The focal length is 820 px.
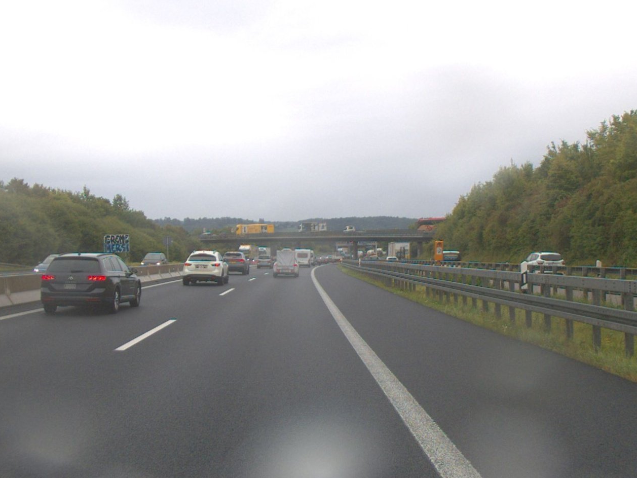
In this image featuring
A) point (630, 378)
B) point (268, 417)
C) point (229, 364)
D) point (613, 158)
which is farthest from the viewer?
point (613, 158)

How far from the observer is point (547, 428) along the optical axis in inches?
295

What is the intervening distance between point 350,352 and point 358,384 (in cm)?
336

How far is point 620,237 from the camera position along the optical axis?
5712 centimetres

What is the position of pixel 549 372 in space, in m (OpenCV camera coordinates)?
(3.10, 1.72, 11.05)

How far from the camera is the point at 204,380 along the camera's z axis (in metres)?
9.87

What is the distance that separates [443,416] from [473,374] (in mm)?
2984

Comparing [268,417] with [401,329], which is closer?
[268,417]

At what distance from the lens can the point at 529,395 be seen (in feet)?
30.1

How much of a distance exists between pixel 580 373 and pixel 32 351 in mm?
8197

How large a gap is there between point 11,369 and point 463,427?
6.20 meters

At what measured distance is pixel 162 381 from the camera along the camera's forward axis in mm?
9900

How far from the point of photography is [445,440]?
269 inches

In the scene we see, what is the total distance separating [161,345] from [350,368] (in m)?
4.01

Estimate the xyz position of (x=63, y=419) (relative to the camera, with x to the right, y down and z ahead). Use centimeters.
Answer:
(-235, 159, 746)

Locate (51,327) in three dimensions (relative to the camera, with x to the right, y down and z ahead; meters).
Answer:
(-5.48, 1.74, 16.69)

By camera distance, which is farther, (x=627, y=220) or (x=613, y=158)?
(x=613, y=158)

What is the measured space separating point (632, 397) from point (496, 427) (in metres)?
2.57

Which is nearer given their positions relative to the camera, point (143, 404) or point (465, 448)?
point (465, 448)

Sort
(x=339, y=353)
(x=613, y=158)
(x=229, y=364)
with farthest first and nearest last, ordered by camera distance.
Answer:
(x=613, y=158) → (x=339, y=353) → (x=229, y=364)

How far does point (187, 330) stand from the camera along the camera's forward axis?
1633cm

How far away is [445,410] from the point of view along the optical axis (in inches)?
326

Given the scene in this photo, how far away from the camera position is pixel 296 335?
15.6m
